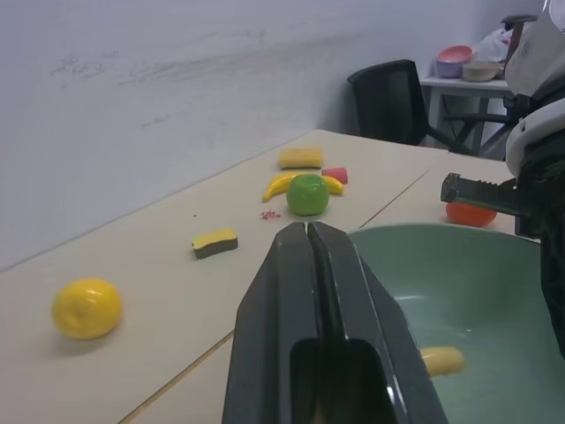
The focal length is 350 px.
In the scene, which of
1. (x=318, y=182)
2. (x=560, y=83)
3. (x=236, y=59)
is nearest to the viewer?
(x=560, y=83)

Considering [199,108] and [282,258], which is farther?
[199,108]

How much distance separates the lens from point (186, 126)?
68.7 cm

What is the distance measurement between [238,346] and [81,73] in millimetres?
615

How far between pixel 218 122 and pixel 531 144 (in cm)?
64.9

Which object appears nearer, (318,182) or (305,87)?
(318,182)

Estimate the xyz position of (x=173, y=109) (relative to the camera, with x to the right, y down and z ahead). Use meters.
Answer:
(-0.207, -0.196, 0.659)

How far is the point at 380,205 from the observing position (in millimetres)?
568

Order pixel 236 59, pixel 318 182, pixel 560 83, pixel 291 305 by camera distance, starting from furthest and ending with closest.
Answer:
pixel 236 59
pixel 318 182
pixel 560 83
pixel 291 305

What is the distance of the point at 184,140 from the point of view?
0.690 meters

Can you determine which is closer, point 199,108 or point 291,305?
point 291,305

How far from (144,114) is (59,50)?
0.506 ft

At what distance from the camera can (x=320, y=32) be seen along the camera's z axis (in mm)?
858

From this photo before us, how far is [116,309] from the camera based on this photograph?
36.2 centimetres

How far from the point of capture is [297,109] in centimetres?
87.6

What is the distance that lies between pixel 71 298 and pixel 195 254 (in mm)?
174

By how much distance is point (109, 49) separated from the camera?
556mm

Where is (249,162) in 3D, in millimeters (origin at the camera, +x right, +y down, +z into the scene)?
(-79, -122, 831)

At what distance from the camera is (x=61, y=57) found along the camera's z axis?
51.3cm

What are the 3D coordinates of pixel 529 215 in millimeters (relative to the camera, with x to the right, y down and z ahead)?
(120, 1, 167)

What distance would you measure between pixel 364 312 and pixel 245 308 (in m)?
0.023

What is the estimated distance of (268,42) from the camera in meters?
0.771

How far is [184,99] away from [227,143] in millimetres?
133
